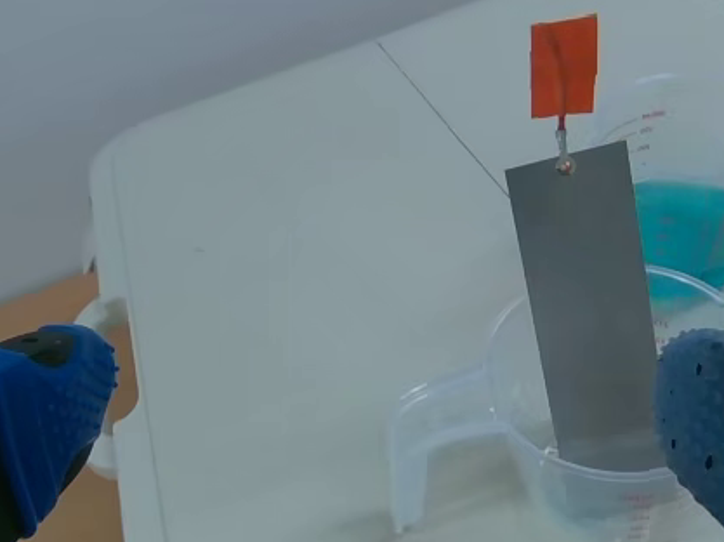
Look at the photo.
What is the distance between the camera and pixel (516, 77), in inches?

21.1 inches

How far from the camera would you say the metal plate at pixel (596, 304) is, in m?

0.267 metres

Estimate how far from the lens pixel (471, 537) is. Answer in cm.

28.7 centimetres

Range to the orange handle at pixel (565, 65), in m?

0.236 metres

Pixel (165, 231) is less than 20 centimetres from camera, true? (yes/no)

No

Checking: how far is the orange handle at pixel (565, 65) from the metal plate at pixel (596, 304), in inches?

3.5 inches

